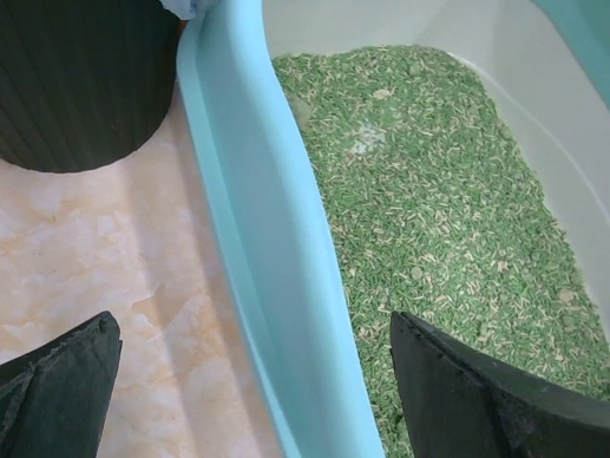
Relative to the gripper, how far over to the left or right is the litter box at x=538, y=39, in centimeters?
Close to 23.4 cm right.

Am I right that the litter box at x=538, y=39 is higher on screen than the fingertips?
Yes.

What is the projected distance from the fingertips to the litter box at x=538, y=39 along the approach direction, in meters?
0.309 m along the approach axis.

